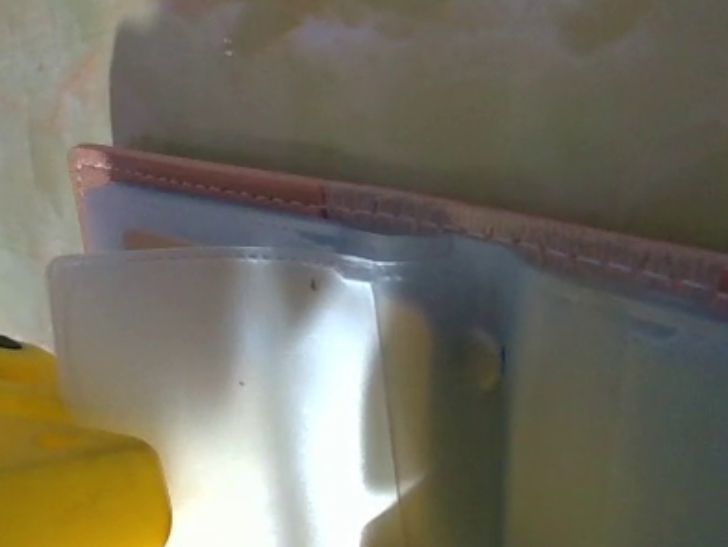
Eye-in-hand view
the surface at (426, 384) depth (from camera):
3.2 inches
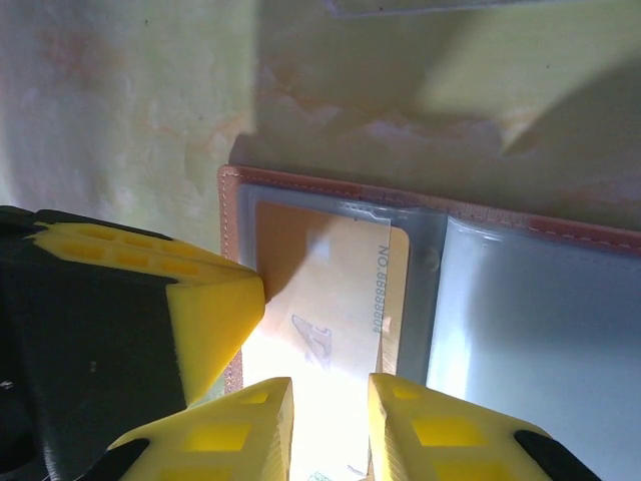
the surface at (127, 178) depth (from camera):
7.2 inches
